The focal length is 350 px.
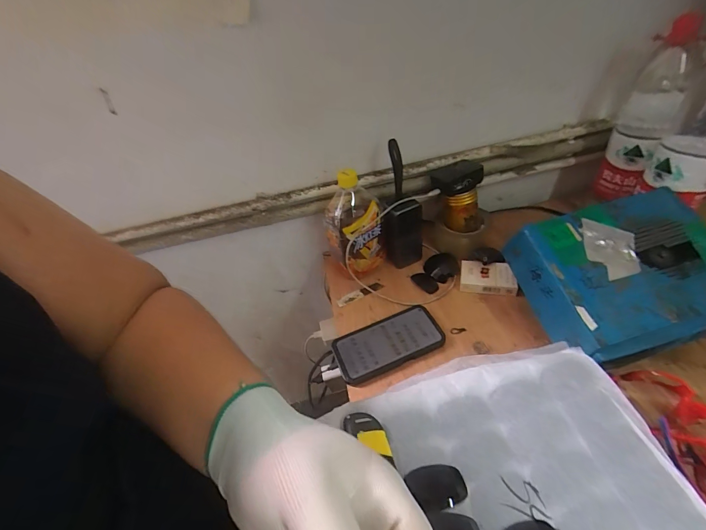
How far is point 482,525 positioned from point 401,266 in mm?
438

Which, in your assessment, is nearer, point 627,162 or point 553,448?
point 553,448

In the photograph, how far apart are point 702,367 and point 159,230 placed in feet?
2.743

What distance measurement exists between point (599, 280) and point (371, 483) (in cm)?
41.3

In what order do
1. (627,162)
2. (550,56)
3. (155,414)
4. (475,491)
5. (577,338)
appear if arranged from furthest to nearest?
1. (627,162)
2. (550,56)
3. (577,338)
4. (475,491)
5. (155,414)

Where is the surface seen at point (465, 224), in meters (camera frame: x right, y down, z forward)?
(0.208, -0.075, 0.640)

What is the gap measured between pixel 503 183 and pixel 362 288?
367 mm

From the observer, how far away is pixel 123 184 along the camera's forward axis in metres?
0.587

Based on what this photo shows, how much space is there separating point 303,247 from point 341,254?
13.6cm

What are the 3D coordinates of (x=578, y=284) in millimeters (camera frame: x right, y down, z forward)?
(285, 25, 436)

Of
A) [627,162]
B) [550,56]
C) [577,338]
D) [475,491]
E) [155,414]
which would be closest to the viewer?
[155,414]

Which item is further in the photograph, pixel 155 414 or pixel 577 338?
pixel 577 338

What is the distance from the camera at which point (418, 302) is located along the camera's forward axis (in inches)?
23.29

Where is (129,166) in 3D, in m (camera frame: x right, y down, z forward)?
(-0.366, -0.161, 0.564)

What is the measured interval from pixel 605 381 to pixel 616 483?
9.2 centimetres

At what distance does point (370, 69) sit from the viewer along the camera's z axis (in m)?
0.336

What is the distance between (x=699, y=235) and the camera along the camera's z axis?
1.536ft

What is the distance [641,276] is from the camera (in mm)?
436

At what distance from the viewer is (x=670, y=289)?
16.65 inches

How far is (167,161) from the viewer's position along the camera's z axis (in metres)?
0.556

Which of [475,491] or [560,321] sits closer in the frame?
[475,491]

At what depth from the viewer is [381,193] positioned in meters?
0.656

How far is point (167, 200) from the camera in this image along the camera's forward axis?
0.604m
